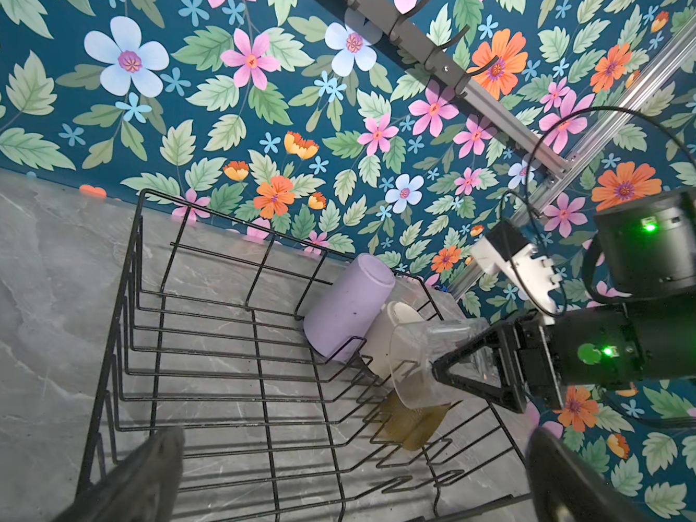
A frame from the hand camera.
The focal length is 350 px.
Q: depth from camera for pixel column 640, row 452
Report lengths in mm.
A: That's 643 mm.
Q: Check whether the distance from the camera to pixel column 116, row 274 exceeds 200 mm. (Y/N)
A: Y
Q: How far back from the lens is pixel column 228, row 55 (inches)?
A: I'd estimate 18.5 in.
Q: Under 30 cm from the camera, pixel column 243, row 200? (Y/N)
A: N
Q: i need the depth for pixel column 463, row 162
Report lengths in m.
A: Around 0.726 m.
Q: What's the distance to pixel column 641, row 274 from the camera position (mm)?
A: Its depth is about 242 mm.
